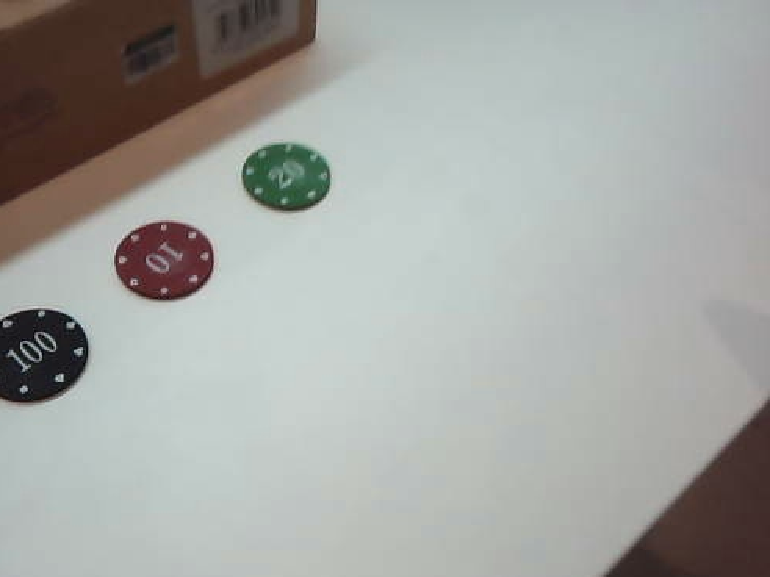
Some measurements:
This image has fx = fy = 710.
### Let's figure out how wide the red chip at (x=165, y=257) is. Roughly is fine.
4 centimetres

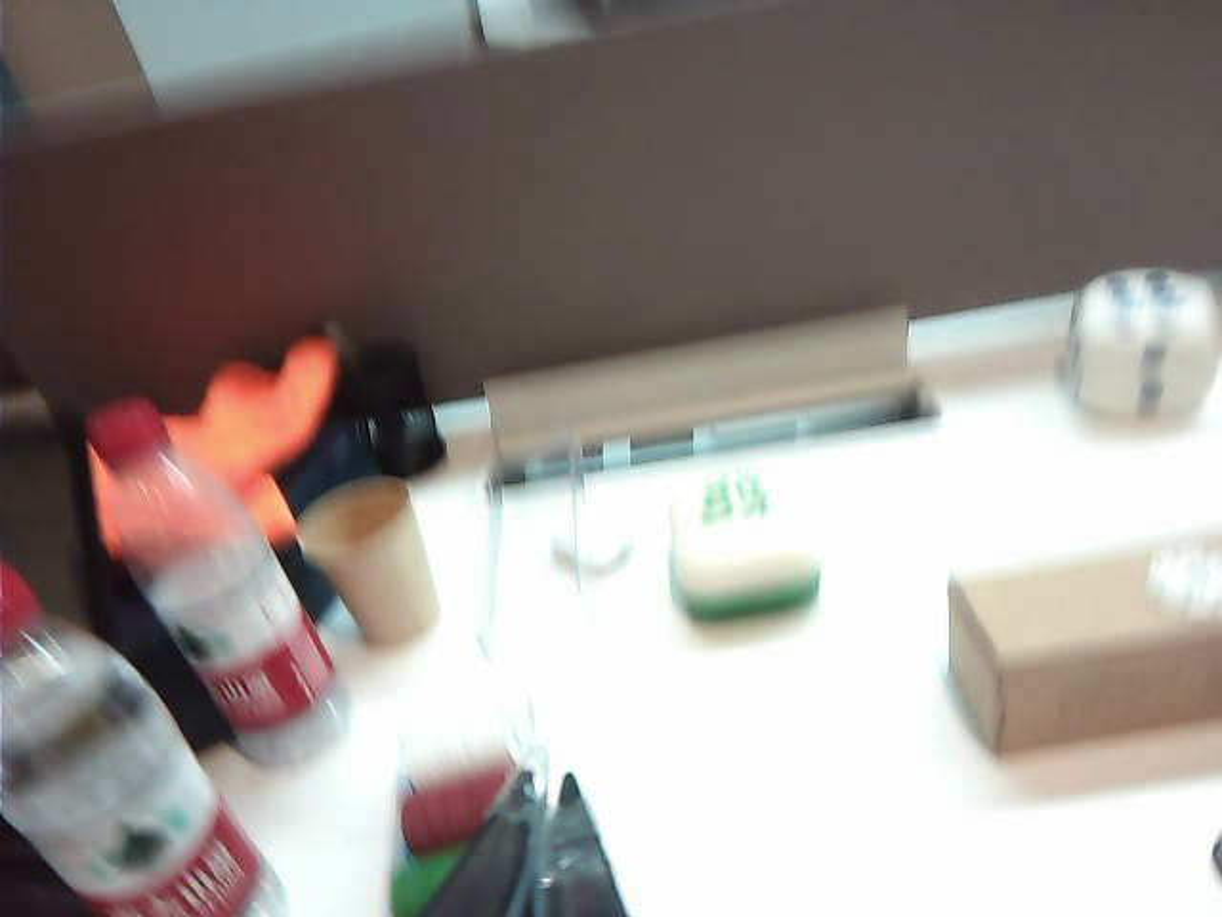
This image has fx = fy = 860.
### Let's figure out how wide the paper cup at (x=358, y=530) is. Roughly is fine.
6 centimetres

